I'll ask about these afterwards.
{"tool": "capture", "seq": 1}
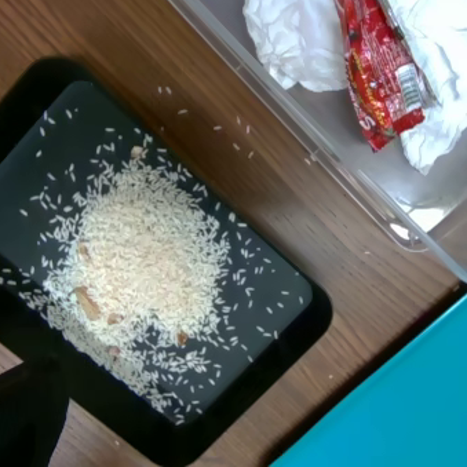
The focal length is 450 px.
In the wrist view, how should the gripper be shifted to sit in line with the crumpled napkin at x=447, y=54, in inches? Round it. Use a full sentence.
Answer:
You point straight at the crumpled napkin at x=447, y=54 after moving 5 inches to the right and 2 inches up.
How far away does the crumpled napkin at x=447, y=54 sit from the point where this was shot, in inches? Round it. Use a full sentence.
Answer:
Seen from the camera, the crumpled napkin at x=447, y=54 lies at a depth of 12 inches.
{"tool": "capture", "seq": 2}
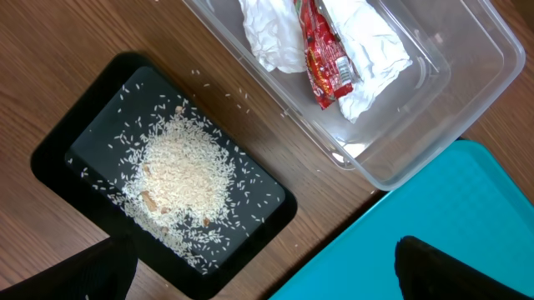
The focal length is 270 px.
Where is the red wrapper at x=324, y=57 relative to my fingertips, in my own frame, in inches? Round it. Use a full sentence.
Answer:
Relative to the gripper's fingertips, the red wrapper at x=324, y=57 is positioned 3 inches to the right, 1 inch up and 10 inches forward.
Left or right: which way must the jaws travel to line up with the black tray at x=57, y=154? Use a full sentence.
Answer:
Horizontally, the black tray at x=57, y=154 is offset from the gripper to the left.
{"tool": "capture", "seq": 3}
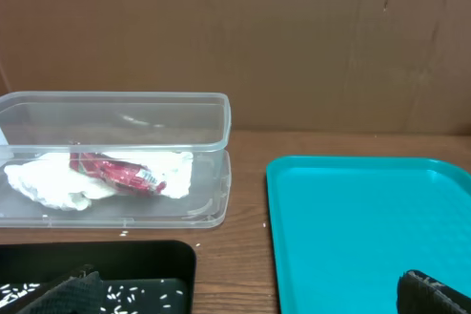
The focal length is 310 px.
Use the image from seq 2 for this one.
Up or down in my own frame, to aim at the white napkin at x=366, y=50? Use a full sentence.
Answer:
In image space, the end effector points at the white napkin at x=366, y=50 after moving up.
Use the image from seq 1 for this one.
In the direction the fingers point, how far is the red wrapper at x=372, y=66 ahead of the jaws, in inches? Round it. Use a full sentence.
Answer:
For the fingertips to be even with the red wrapper at x=372, y=66, the arm must advance 10 inches.
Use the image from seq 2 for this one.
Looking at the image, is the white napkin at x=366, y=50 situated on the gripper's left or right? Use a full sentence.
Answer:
Aligning the TCP with the white napkin at x=366, y=50 requires a shift to the right.
